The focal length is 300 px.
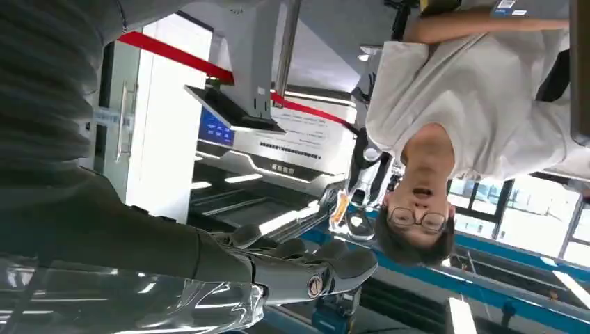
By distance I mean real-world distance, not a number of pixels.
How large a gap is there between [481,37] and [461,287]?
434.7 centimetres

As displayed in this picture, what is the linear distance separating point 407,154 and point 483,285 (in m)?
4.274

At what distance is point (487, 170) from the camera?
761 mm

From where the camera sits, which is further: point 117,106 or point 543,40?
point 117,106

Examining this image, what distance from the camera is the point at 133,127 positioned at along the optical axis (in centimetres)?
297.8

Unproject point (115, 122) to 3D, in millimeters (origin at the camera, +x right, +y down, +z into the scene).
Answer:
(-1832, -475, 3051)

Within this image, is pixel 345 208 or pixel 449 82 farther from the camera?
pixel 345 208

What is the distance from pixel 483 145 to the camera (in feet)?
2.479

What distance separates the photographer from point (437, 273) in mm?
4233

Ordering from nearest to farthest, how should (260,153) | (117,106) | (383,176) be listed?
1. (383,176)
2. (117,106)
3. (260,153)

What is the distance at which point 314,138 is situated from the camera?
24.274 feet

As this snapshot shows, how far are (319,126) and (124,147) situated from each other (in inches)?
194.89

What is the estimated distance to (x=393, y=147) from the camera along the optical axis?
33.38 inches

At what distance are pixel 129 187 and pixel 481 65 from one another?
3.215 metres

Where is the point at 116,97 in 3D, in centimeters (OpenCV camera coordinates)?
(-180.7, -72.4, 302.0)

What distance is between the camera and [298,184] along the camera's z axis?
751.6 centimetres

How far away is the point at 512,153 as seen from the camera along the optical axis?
2.356 ft

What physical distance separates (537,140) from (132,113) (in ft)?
10.478

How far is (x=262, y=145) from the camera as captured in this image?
7688 millimetres

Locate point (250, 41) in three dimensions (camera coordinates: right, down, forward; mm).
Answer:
(-192, -555, 1301)

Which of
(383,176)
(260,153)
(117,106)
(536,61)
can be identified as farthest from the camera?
(260,153)

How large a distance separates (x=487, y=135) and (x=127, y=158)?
10.323 feet
